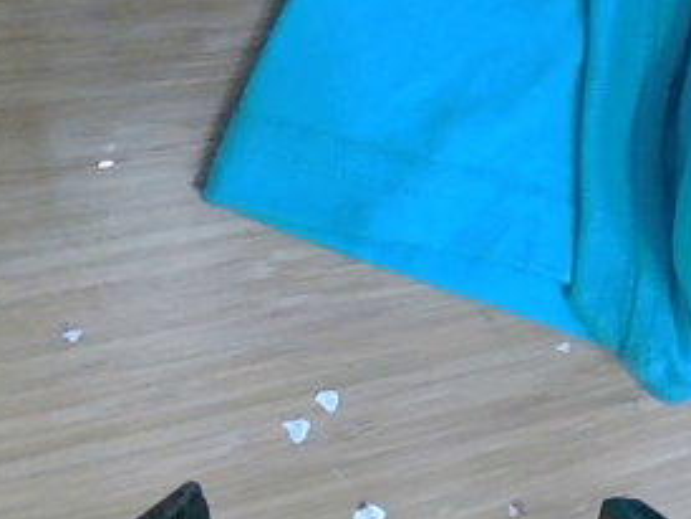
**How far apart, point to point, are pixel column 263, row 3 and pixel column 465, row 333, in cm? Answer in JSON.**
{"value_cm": 9.5}

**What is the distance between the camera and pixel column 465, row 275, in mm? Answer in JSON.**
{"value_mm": 234}

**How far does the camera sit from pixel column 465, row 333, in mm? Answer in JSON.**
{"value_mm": 246}

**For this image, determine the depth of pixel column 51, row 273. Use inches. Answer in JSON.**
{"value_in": 8.0}

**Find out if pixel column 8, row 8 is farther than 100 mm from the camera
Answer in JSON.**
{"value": true}

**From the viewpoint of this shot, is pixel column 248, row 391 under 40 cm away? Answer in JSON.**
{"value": true}

